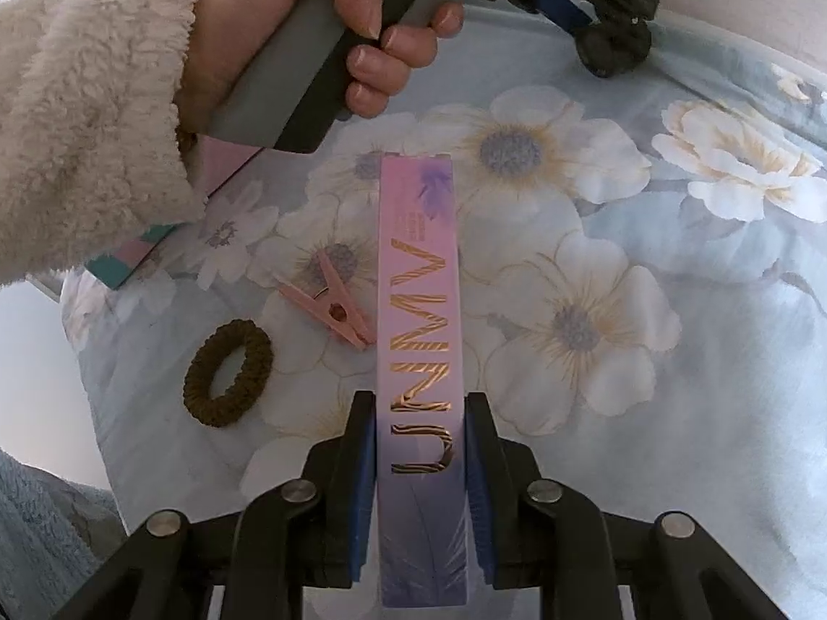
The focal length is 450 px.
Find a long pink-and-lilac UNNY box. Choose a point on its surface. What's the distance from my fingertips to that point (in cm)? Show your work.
Where the fingertips would meet: pixel (417, 409), depth ≈ 12.9 cm
Long pink-and-lilac UNNY box: pixel (421, 307), depth ≈ 12.0 cm
Forward = object depth - fingertip depth = 12.0 - 12.9 = -0.9 cm
Right of the fingertips ≈ 0.1 cm
Down from the fingertips ≈ -3.1 cm
Distance = √(forward² + right² + down²) = √((-0.9)² + 0.1² + (-3.1)²) = 3.2 cm
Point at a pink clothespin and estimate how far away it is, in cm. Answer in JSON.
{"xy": [333, 307], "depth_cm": 18.0}
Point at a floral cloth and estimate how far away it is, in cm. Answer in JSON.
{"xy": [741, 379], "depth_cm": 11.9}
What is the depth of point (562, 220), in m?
0.178
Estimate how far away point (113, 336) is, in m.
0.227
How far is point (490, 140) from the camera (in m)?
0.219
